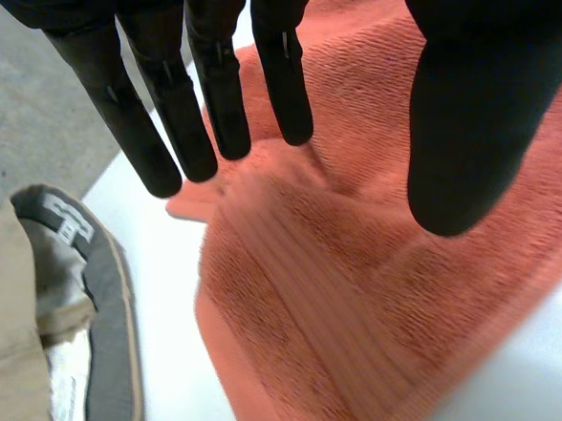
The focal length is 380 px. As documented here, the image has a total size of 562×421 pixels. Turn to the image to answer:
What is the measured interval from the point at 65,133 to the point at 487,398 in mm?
600

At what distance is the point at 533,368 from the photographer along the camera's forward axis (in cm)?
12.3

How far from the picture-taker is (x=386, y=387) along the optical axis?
139 millimetres

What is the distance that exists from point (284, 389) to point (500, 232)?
0.355ft

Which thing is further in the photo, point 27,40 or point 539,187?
point 27,40

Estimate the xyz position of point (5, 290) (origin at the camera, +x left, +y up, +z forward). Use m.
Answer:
(0.227, -0.066, 0.302)

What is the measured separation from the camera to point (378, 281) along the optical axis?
162 mm

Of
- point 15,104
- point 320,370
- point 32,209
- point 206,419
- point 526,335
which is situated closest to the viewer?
point 526,335

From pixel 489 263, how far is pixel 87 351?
0.887 ft

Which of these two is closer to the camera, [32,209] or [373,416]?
[373,416]

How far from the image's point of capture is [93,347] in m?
0.267

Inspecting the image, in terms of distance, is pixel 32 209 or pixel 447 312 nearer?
pixel 447 312

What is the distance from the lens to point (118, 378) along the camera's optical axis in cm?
23.0

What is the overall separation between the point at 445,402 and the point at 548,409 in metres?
0.029

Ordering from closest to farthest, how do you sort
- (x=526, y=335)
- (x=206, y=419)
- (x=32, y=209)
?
(x=526, y=335)
(x=206, y=419)
(x=32, y=209)

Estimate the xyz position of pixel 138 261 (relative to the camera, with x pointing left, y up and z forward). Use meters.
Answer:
(0.120, -0.043, 0.312)

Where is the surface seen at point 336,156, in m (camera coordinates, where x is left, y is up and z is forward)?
(-0.031, 0.030, 0.207)

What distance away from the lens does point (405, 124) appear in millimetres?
190

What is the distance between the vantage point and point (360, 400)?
14.0 cm

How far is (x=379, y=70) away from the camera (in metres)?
0.187

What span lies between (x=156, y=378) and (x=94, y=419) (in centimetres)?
4.7

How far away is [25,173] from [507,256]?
58.9cm

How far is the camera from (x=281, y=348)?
6.51 inches
